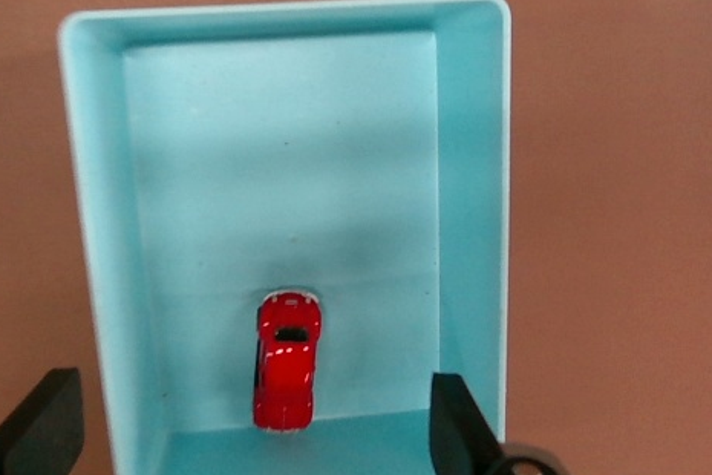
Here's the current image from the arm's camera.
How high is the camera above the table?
0.421 m.
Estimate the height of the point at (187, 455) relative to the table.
0.021 m.
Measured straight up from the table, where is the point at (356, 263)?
0.000 m.
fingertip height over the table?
0.270 m.
